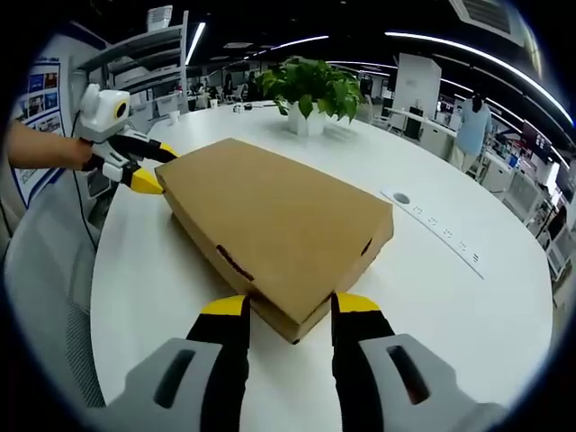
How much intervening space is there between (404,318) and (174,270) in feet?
0.963

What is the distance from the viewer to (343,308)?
0.086 metres

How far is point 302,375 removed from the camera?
127mm

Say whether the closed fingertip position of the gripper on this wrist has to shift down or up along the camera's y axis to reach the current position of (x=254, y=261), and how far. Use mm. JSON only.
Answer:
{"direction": "up", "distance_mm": 24}

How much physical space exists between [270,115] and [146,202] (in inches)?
32.90

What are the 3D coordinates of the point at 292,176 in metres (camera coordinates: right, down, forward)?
(0.003, -0.038, 0.202)

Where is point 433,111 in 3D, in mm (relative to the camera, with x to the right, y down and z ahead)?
(3853, -2709, 3405)

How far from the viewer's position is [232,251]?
0.125 m

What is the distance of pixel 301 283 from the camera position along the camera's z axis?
0.107 m

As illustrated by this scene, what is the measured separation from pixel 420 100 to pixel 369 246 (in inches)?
227.75

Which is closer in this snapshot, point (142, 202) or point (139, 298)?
point (139, 298)

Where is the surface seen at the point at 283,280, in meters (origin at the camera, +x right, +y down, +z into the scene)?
(-0.003, 0.041, 0.109)

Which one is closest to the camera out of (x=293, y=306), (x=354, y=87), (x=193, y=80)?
(x=293, y=306)

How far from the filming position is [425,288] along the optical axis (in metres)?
0.193

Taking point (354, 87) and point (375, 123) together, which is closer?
point (354, 87)

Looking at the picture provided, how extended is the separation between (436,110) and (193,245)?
5842 mm

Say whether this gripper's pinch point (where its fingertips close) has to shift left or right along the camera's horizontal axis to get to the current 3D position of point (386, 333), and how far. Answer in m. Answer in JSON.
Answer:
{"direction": "right", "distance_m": 0.031}

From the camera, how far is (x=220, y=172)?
0.214m

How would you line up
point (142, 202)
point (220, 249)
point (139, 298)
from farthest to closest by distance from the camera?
point (142, 202) → point (139, 298) → point (220, 249)

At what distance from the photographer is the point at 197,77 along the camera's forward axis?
182.16 inches

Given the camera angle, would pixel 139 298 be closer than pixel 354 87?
Yes

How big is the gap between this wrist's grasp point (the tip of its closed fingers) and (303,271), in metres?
0.024

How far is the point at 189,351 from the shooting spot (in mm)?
50

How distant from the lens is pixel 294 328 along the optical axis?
0.095 metres

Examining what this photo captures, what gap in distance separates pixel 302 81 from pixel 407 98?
543.0 cm

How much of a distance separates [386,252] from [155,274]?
32.6cm

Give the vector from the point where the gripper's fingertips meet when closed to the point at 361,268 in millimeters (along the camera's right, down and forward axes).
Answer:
(46, -11, 11)
